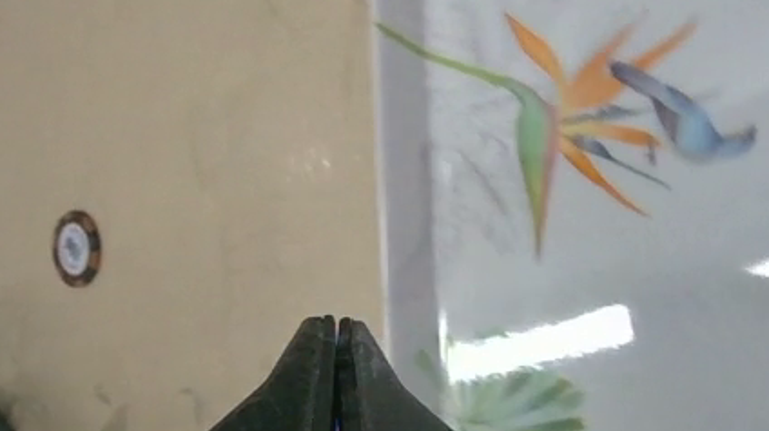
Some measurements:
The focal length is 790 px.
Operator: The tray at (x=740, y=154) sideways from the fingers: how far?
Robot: Estimate: 10.5 cm right.
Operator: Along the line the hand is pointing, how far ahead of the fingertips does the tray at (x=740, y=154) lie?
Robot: About 7.3 cm, forward only.
